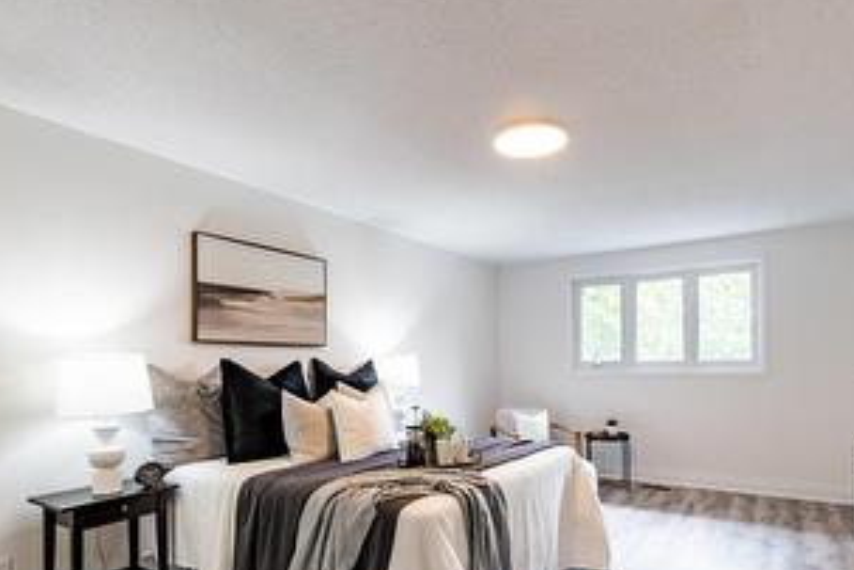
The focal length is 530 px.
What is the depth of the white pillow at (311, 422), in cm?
286.1
